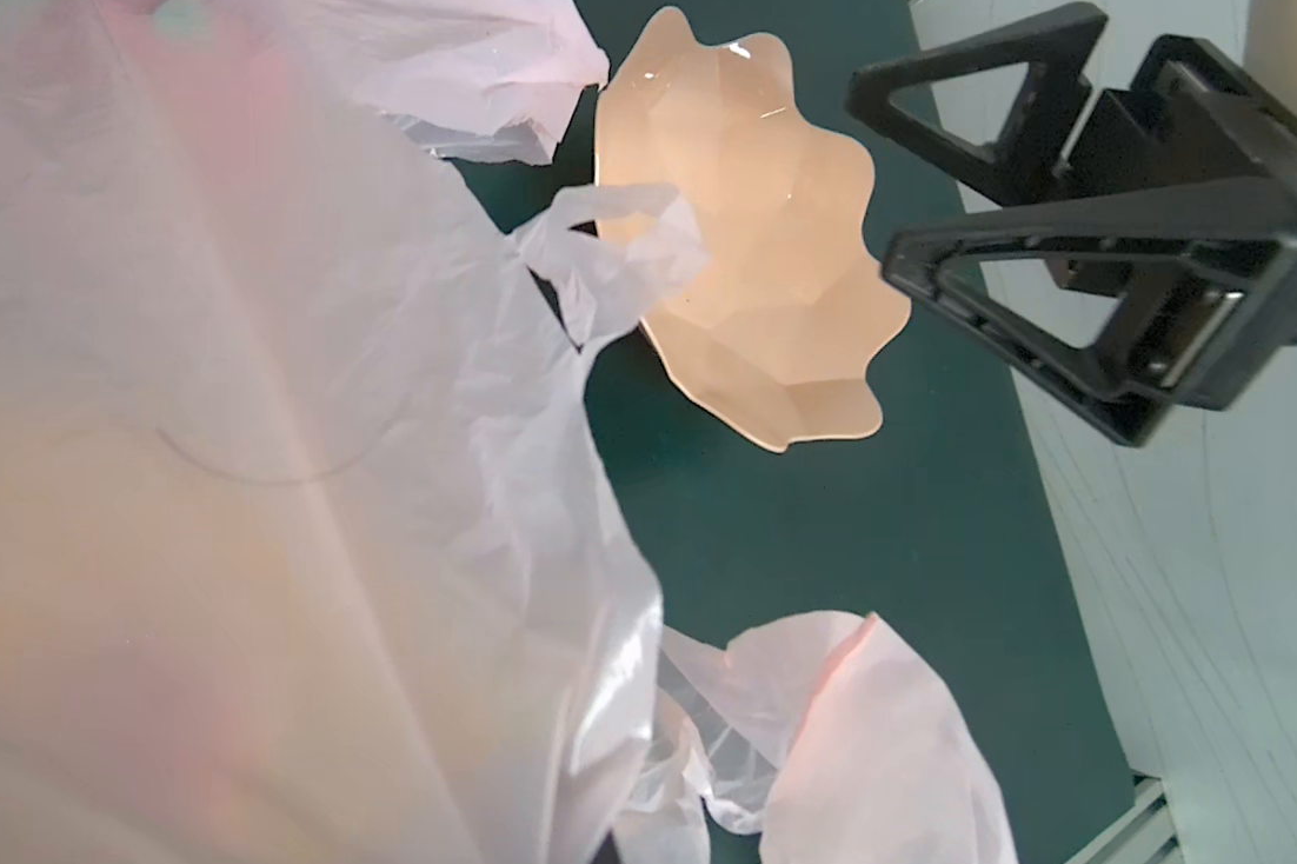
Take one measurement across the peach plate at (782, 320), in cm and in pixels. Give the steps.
True span ≈ 24.3 cm
Edges: (686, 21), (820, 438)
Span in pixels = √((820 − 686)² + (438 − 21)²) = 438 px
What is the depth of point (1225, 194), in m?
0.186
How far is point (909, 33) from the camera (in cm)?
73.9
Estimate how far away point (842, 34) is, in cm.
67.1
